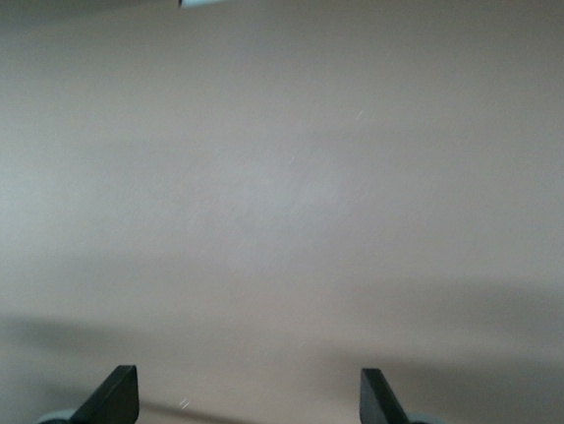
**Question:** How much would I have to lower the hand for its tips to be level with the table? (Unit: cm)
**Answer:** The tips are 15.1 cm up.

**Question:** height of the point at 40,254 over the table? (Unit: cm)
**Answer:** It's 0.0 cm up.

